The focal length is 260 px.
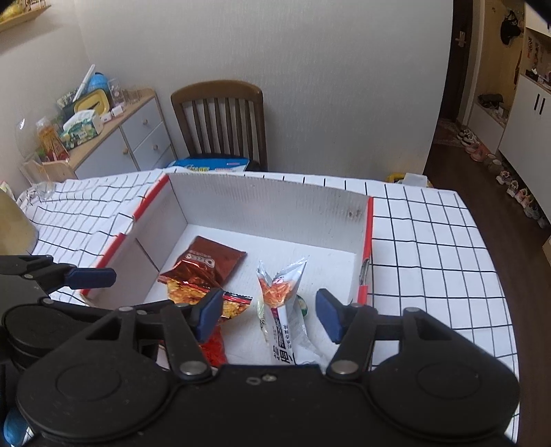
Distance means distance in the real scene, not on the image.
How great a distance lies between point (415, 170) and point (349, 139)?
0.392 m

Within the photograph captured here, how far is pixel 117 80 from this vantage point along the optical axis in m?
0.887

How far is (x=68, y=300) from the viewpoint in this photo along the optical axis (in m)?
0.324

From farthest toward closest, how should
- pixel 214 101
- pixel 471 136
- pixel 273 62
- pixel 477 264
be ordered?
pixel 471 136 → pixel 214 101 → pixel 273 62 → pixel 477 264

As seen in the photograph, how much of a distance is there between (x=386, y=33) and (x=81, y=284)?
1.100 metres

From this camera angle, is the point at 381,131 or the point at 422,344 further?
the point at 381,131

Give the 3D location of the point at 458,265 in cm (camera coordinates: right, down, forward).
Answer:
(28.3, 4.7, 30.7)

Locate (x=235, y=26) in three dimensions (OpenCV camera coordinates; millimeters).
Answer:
(-133, -788, 723)

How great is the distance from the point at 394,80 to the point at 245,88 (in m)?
0.597

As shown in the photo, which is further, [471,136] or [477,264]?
[471,136]

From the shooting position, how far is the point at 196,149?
117.0 cm

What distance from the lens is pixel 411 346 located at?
0.199 feet

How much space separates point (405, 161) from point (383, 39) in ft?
1.964

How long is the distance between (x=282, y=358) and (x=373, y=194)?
321 mm

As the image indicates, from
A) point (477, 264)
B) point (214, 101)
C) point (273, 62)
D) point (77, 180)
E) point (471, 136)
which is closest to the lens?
point (477, 264)

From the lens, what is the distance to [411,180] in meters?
1.046

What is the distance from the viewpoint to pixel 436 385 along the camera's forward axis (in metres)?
0.043

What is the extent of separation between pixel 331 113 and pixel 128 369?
3.661 ft

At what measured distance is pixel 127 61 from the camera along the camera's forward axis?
32.44 inches

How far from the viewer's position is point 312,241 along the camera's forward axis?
351 mm

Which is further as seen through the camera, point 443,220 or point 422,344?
point 443,220

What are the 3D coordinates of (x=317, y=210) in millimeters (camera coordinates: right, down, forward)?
(57, -29, 307)

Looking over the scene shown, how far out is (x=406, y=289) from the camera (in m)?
0.299
